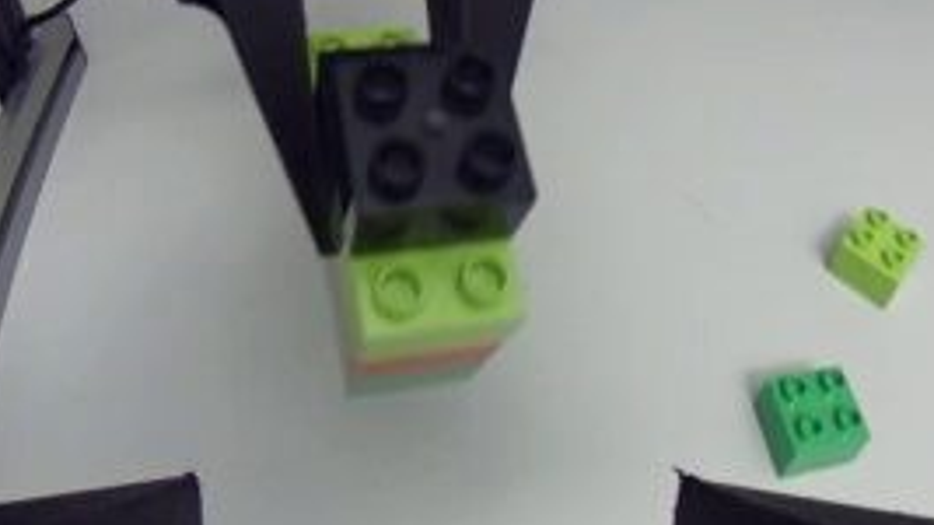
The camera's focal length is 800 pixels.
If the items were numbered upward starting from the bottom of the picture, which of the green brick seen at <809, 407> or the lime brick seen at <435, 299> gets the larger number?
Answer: The lime brick.
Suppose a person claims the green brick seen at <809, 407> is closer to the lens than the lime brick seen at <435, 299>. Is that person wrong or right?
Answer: Wrong.
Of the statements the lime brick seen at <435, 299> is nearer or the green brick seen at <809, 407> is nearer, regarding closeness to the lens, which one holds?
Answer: The lime brick is nearer.
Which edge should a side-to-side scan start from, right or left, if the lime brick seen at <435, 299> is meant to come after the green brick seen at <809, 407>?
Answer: Right.
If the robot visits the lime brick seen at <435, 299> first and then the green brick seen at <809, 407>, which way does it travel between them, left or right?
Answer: Right.
